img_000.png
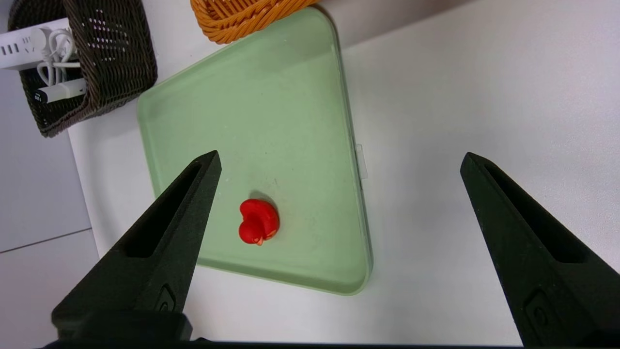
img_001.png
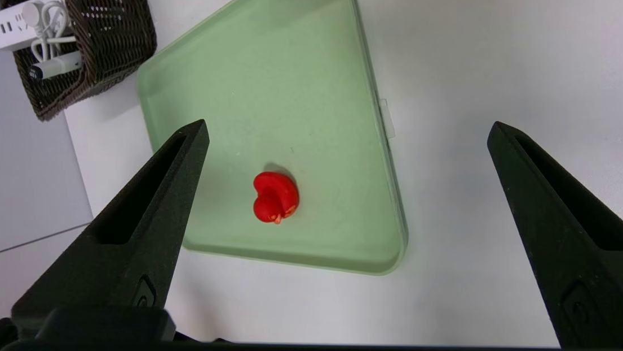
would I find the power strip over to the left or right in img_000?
Left
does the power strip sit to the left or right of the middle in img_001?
Left
